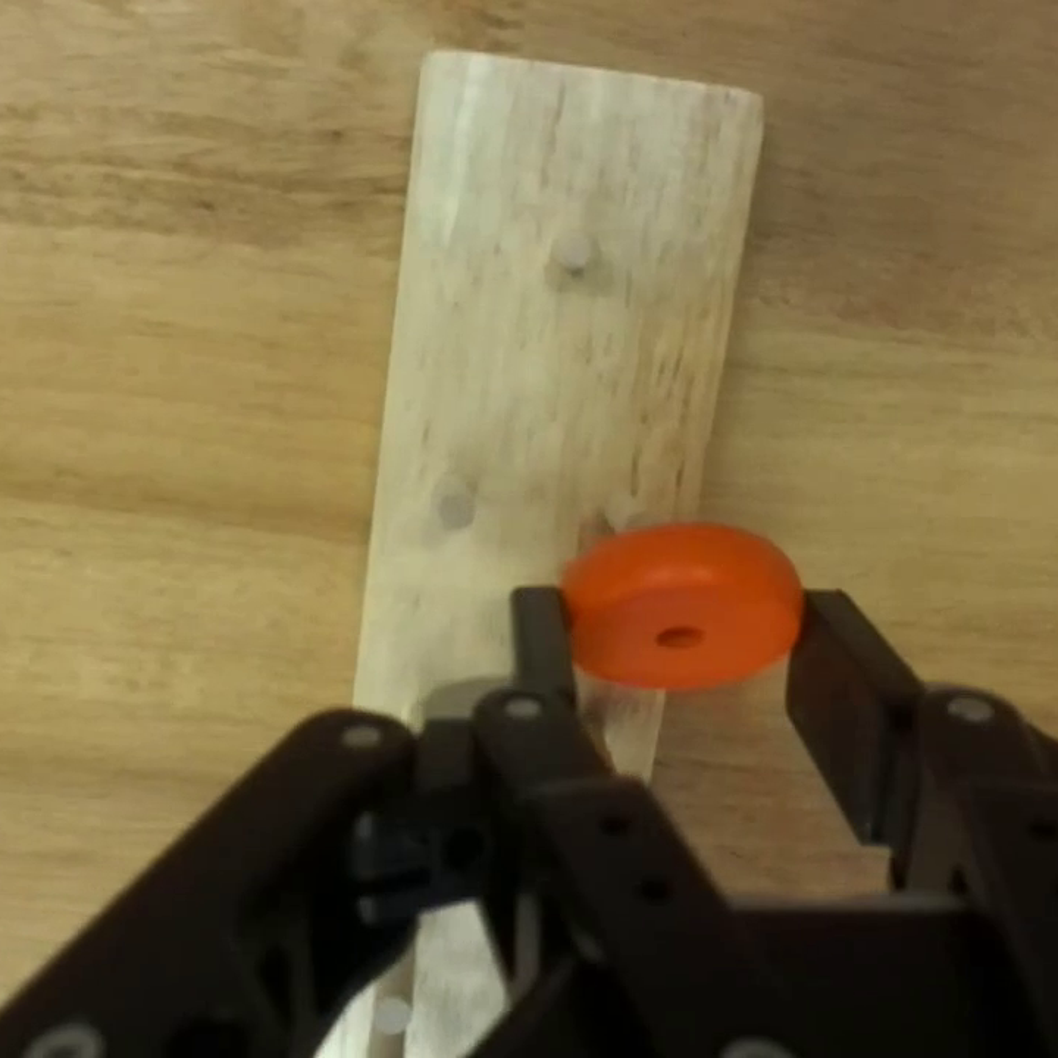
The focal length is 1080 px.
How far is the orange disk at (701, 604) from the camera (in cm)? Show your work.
Physical size ≈ 3.3 cm
Edge pixels: (572, 622), (802, 591)
Size in the image = sqrt((802 - 572)^2 + (622 - 591)^2) = 232 px
Depth = focal length * physical size / size in the image = 1080 * 3.3 / 232 = 15.4 cm
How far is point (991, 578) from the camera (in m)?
0.20
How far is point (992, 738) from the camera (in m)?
0.12
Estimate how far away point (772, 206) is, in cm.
18.1
